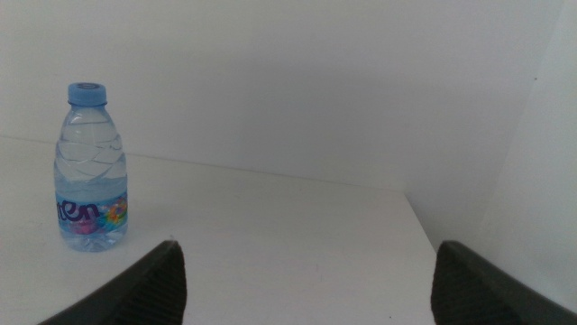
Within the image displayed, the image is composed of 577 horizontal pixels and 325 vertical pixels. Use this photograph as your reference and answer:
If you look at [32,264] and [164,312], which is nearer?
[164,312]

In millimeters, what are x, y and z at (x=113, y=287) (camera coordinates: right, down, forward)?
(-37, 27, 89)

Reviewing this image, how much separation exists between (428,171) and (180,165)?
396 millimetres

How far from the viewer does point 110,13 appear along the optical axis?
1.873 ft

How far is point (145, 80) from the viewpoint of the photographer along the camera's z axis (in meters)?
0.606

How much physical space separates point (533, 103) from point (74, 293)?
633 mm

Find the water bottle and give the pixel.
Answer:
(88, 169)

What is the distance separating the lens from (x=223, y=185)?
0.605 meters

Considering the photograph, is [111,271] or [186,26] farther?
[186,26]

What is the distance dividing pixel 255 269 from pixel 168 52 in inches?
13.49

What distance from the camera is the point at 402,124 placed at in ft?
2.059

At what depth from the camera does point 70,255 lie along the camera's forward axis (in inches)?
16.14

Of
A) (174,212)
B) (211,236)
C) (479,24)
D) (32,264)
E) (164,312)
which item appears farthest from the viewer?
(479,24)

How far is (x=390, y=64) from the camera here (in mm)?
593

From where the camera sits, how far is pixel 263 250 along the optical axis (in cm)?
46.8

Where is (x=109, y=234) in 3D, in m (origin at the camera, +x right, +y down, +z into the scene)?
(-0.175, 0.071, 0.415)

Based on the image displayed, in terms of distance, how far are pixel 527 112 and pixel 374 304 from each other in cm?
40.1

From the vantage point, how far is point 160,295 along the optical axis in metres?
0.100
